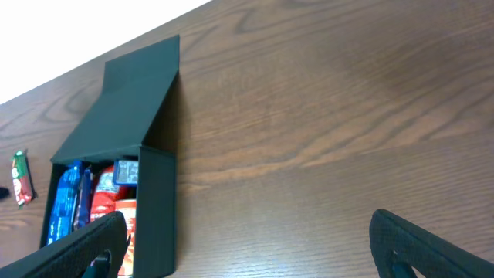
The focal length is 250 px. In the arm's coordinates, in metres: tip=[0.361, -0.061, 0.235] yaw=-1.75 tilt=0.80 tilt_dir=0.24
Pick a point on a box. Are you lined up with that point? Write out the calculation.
Box: pixel (109, 138)
Spot straight below the gripper: (321, 217)
Gap right in the image ≈ -0.305 m
Gap up in the image ≈ 0.115 m
Image right, in the arm's axes = (cos(yaw), sin(yaw)) = (cos(-1.75), sin(-1.75)) = (-0.178, -0.984)
Image up, in the arm's axes = (-sin(yaw), cos(yaw)) = (0.984, -0.178)
Move = gap right * image right + gap up * image up = -0.305 * (-0.178, -0.984) + 0.115 * (0.984, -0.178) = (0.167, 0.280) m
Target = tip + move = (0.361, -0.061) + (0.167, 0.280) = (0.528, 0.219) m
Length of the move = sqrt(0.167^2 + 0.280^2) = 0.326 m
Lined up (within 0.02 m)? 0.326 >= 0.02, so no
